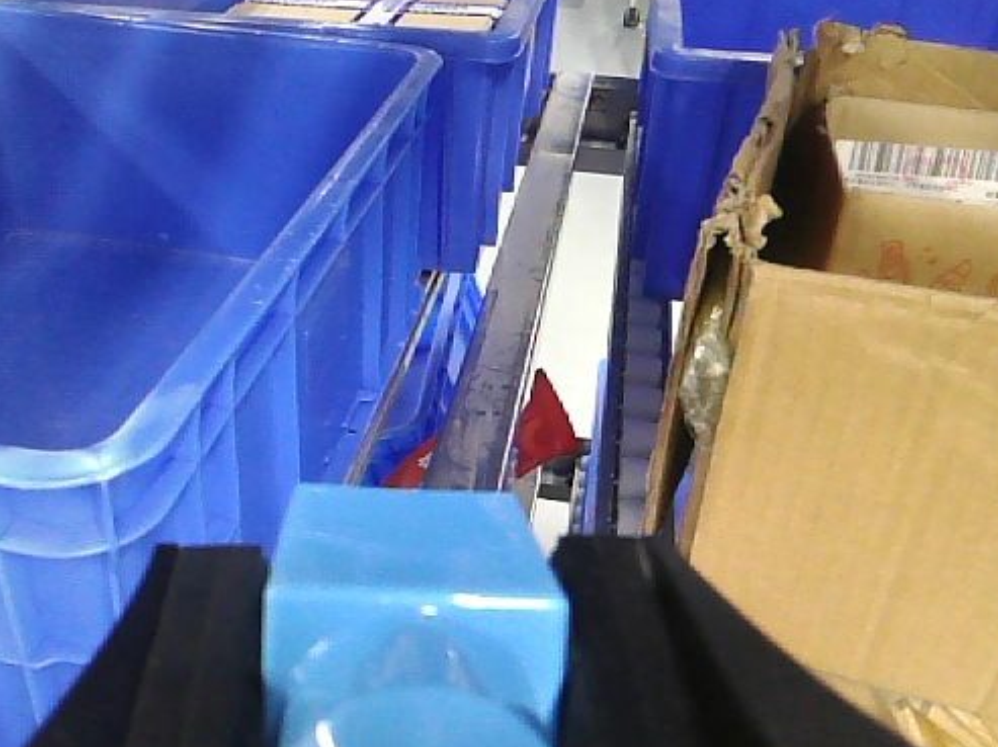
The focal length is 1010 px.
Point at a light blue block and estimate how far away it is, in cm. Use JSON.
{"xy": [418, 671], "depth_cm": 9.1}
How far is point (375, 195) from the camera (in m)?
0.47
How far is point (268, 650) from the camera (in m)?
0.09
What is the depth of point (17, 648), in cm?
29.1
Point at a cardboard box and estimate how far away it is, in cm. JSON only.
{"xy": [891, 399], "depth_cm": 29.5}
